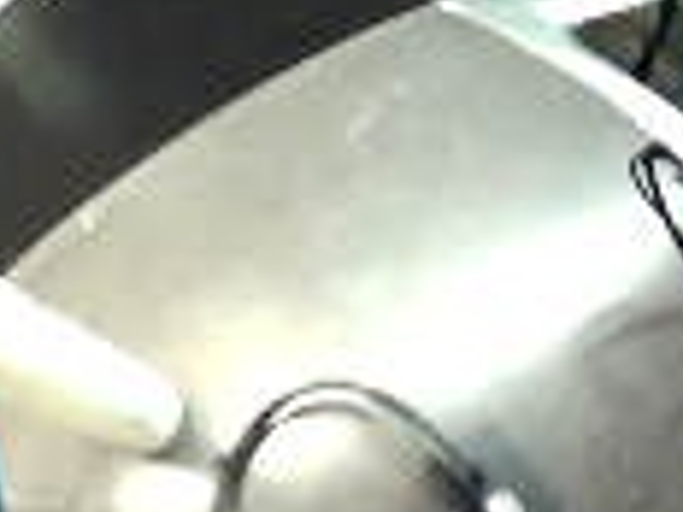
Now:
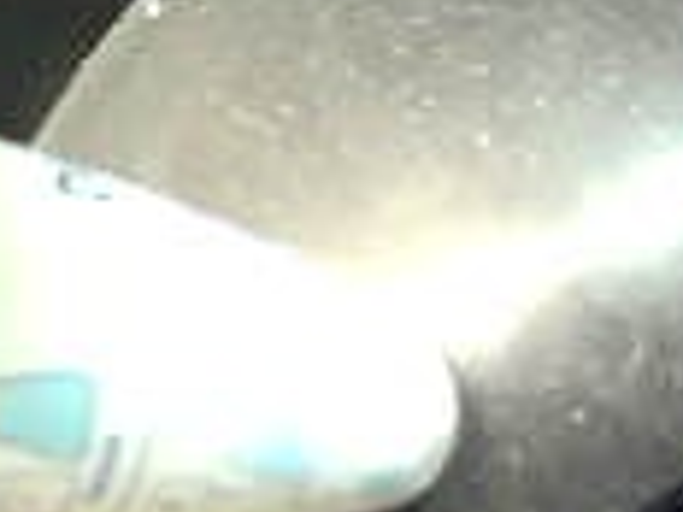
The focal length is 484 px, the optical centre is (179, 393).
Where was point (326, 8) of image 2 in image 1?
[169, 236]
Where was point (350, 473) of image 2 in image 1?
[133, 407]
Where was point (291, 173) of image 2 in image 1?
[137, 317]
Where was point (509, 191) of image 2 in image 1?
[217, 325]
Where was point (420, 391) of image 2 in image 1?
[165, 392]
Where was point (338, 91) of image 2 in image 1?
[163, 281]
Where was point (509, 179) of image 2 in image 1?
[218, 321]
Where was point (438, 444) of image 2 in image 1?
[174, 415]
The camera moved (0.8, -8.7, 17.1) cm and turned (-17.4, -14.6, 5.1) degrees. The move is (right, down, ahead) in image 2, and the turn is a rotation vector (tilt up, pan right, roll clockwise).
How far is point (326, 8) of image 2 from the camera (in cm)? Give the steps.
Same point in image 1: (169, 236)
Lens distortion: too large to triangulate
Estimated depth ≈ 13.7 cm
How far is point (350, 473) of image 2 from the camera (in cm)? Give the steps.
Same point in image 1: (133, 407)
Lens distortion: too large to triangulate
Estimated depth ≈ 8.2 cm
